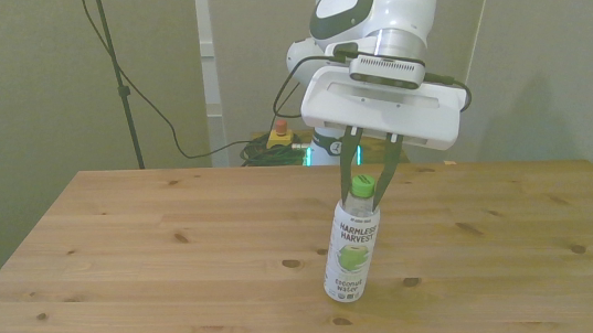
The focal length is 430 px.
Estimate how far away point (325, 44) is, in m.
0.627
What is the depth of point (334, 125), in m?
0.589
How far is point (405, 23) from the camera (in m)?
0.549
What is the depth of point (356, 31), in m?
0.593
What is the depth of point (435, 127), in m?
0.532
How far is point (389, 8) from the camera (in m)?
0.560
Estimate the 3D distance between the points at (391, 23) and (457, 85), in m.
0.116
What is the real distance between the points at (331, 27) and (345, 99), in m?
0.117
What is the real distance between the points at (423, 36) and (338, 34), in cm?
11.5
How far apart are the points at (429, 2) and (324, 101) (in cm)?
18.5
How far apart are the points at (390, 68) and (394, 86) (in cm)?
2.3
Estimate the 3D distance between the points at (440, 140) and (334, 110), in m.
0.137
